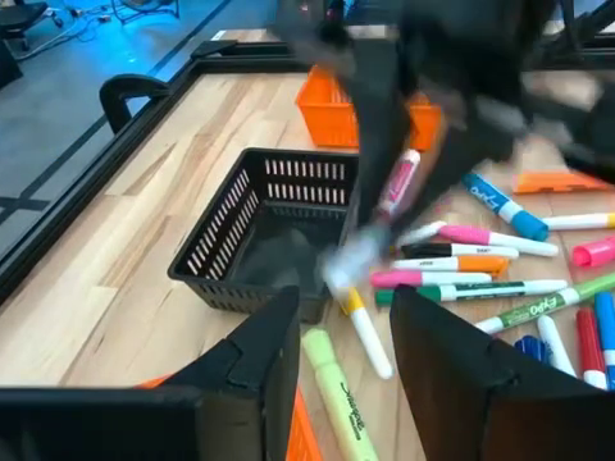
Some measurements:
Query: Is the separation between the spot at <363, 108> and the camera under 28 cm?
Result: Yes.
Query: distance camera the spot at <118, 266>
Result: 36.2 cm.
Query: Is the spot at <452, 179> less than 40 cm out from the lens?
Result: Yes.
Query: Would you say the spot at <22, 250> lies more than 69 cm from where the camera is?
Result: No.
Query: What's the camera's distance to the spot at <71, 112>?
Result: 262.1 cm.
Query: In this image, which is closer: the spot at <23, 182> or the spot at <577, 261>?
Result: The spot at <577, 261>.
